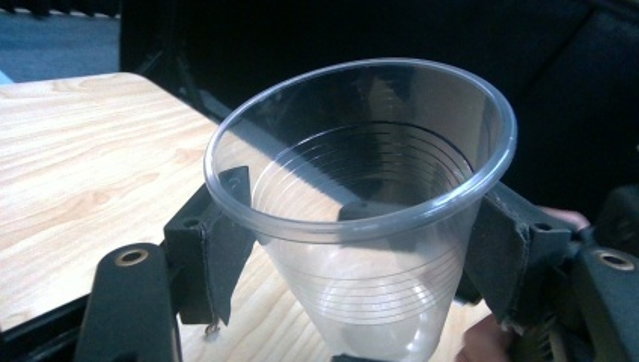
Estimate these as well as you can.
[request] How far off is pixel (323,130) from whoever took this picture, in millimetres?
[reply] Roughly 131 millimetres.
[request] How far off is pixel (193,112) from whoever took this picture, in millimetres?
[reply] Roughly 436 millimetres.
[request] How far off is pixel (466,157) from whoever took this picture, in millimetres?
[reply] Roughly 95 millimetres.
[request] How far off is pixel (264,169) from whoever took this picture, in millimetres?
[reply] Roughly 114 millimetres.
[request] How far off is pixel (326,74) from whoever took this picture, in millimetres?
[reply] Roughly 120 millimetres.
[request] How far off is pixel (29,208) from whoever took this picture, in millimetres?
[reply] Roughly 243 millimetres.
